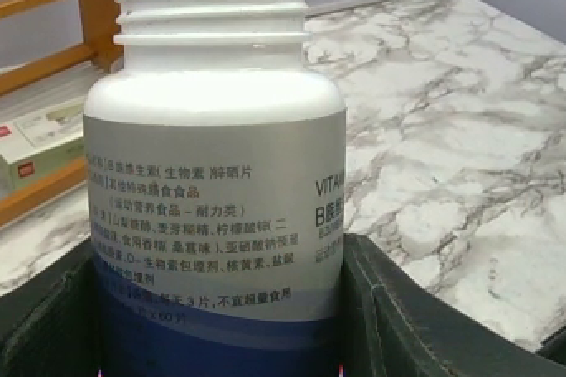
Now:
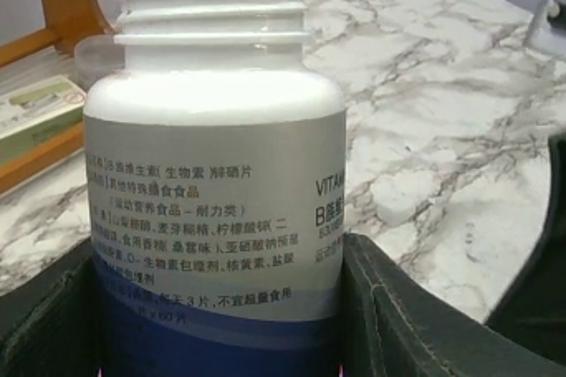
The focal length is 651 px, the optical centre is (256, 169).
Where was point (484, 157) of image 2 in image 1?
[510, 192]
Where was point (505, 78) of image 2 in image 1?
[535, 111]
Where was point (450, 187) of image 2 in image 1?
[476, 221]
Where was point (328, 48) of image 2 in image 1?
[359, 73]
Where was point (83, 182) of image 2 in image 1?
hidden
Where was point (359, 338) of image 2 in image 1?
on the gripper
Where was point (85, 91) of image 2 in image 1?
hidden
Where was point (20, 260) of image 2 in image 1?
hidden
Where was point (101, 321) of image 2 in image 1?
on the gripper
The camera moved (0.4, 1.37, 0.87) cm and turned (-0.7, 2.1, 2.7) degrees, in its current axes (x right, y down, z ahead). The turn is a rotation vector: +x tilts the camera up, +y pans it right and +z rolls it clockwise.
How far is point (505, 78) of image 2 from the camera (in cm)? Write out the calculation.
In image 1: (535, 111)
Lens distortion: small
With the camera's turn undone = (535, 111) rotated by (0.7, -2.1, -2.7) degrees = (504, 92)
Shift in y = 92 - 78 = 14 px
Pixels from centre = 92 - 169 = -77 px
Depth = (focal length * move down - pixels from centre * move ahead) / shift = (651 * 1.37 - (-77) * 0.87) / 14 = (891.87 - (-66.99)) / 14 = 958.86 / 14 = 68.5 cm
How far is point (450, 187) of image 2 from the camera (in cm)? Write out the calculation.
In image 1: (476, 221)
Lens distortion: small
With the camera's turn undone = (476, 221) rotated by (0.7, -2.1, -2.7) degrees = (452, 203)
Shift in y = 203 - 187 = 16 px
Pixels from centre = 203 - 169 = 34 px
Depth = (focal length * move down - pixels from centre * move ahead) / shift = (651 * 1.37 - 34 * 0.87) / 16 = (891.87 - 29.58) / 16 = 862.29 / 16 = 53.9 cm
